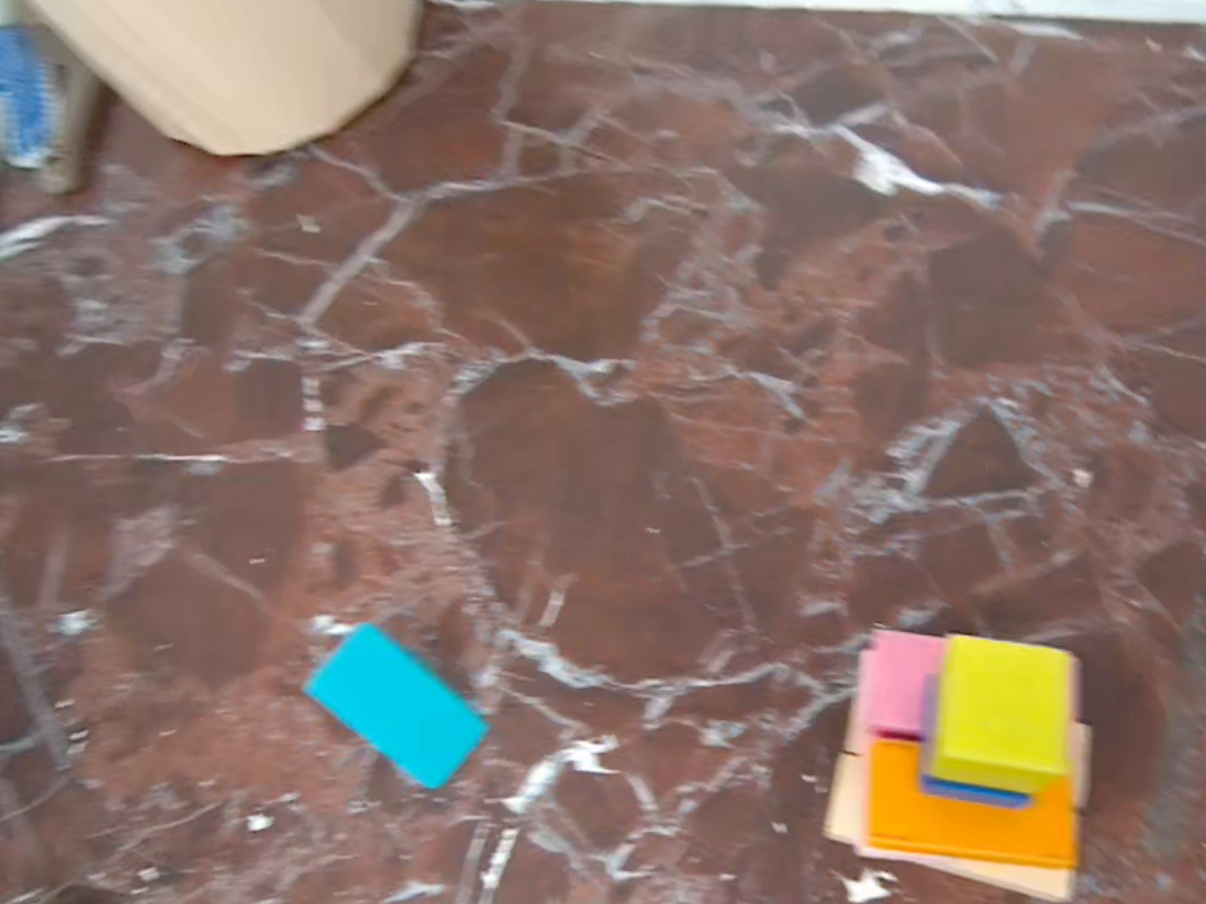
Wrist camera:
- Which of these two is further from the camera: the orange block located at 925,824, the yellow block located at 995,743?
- the orange block
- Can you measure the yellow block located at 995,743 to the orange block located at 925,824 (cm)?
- about 5.1 centimeters
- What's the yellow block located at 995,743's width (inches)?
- about 1.3 inches
